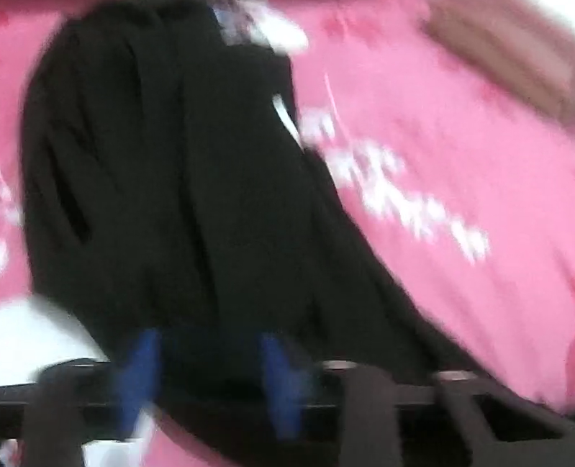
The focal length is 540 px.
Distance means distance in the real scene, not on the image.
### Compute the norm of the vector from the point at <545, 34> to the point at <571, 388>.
47.2cm

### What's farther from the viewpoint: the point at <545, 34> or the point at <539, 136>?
the point at <545, 34>

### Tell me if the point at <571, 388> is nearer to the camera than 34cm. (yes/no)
yes

